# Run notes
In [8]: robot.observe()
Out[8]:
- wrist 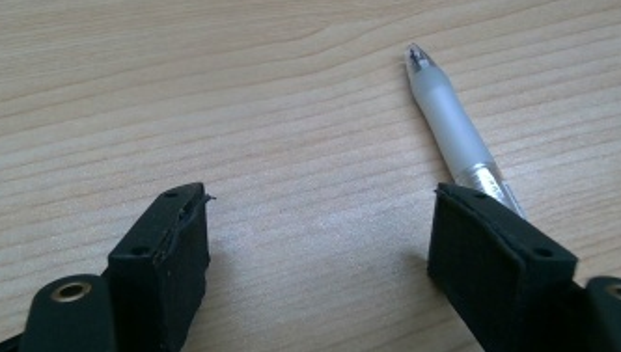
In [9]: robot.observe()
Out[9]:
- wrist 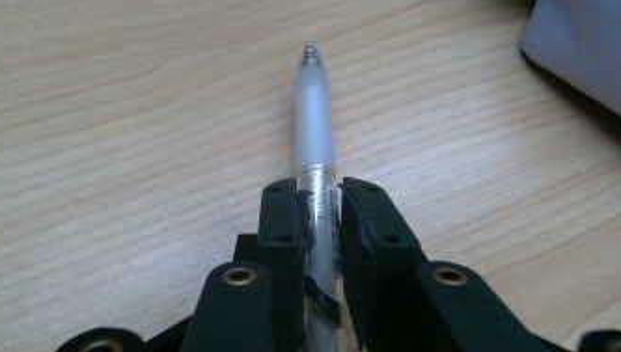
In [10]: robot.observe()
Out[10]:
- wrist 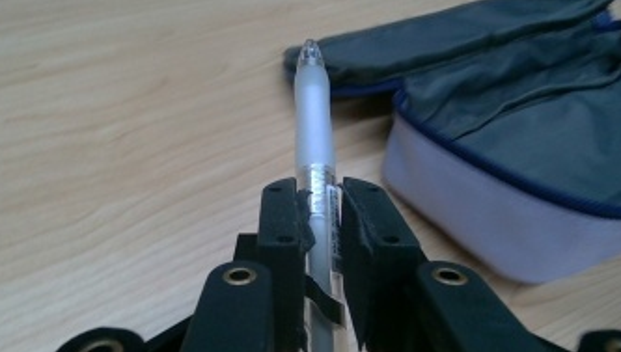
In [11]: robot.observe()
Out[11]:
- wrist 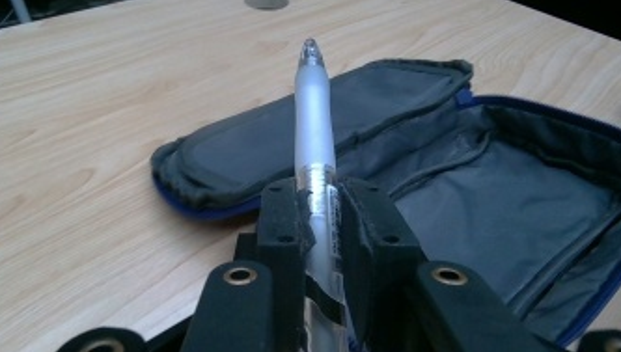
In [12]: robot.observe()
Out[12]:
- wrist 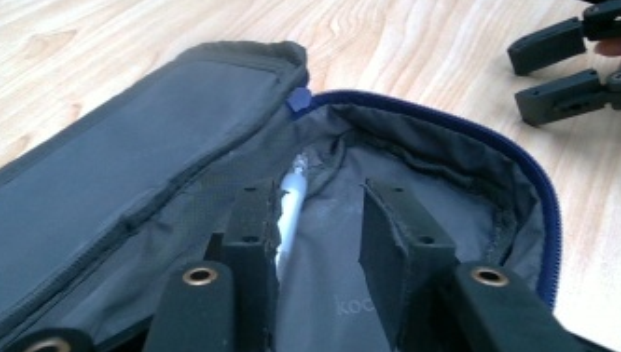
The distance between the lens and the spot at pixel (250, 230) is 81 millimetres.
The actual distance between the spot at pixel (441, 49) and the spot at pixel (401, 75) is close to 47 millimetres.
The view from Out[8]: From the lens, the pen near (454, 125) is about 123 millimetres away.
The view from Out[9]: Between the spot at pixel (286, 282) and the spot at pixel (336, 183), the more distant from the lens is the spot at pixel (336, 183).
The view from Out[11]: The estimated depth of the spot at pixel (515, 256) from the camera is 217 millimetres.
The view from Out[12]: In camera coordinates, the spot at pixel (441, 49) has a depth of 299 millimetres.
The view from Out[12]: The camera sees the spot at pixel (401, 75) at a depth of 275 millimetres.
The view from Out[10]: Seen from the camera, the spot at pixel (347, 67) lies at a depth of 219 millimetres.
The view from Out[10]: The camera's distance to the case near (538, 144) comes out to 229 millimetres.
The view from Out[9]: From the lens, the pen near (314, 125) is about 111 millimetres away.
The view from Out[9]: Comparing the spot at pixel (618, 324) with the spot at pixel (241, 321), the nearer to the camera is the spot at pixel (241, 321).
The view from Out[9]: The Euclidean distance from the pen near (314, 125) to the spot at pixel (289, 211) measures 33 millimetres.
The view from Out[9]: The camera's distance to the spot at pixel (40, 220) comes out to 117 millimetres.
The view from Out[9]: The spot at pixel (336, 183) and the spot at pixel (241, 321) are 55 millimetres apart.
